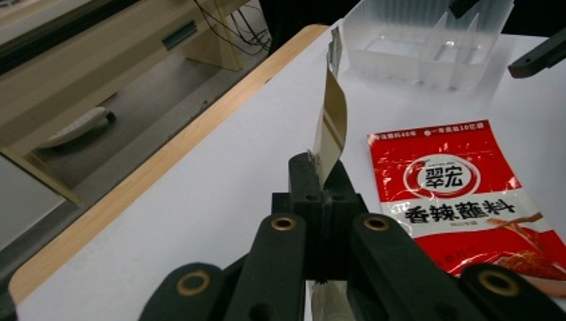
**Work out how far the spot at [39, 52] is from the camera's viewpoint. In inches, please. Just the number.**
42.7

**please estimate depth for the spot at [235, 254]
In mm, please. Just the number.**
354

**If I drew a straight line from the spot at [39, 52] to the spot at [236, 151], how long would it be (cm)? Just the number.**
111.4

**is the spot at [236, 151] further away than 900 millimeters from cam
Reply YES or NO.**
NO.

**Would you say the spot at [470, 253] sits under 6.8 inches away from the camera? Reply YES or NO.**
NO.

